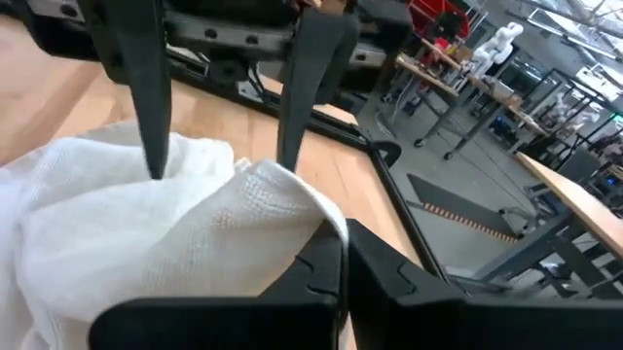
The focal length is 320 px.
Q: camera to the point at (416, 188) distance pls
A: 293.7 centimetres
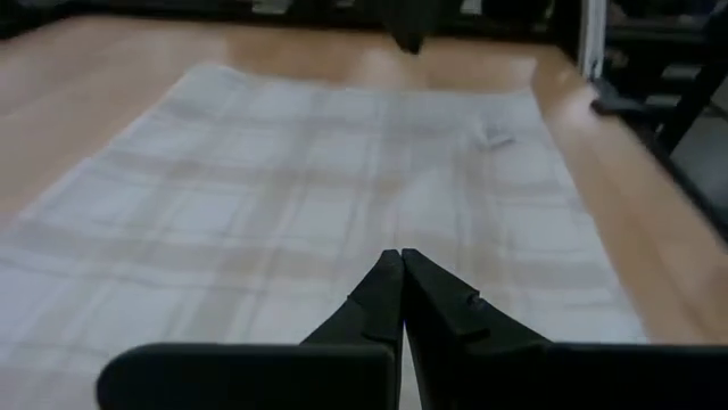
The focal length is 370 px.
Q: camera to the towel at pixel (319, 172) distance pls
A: 29.1 centimetres
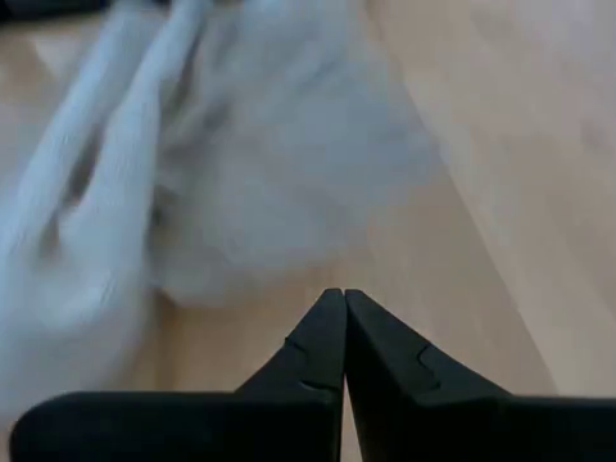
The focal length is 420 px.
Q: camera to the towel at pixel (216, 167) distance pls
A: 30.9 centimetres
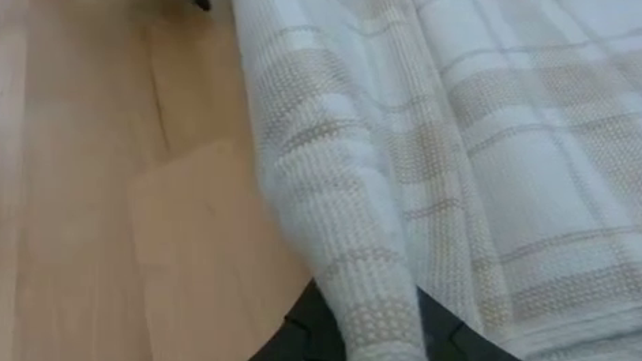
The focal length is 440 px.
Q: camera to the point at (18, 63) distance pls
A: 25.8 centimetres
